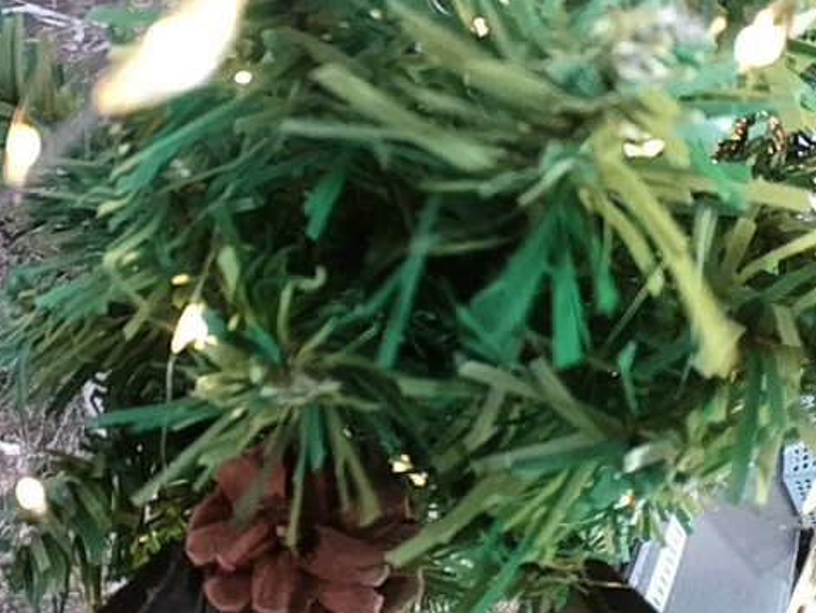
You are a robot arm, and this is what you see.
<question>fingertips to the pine cone under 33 millimeters? Reply YES or NO.</question>
<answer>YES</answer>
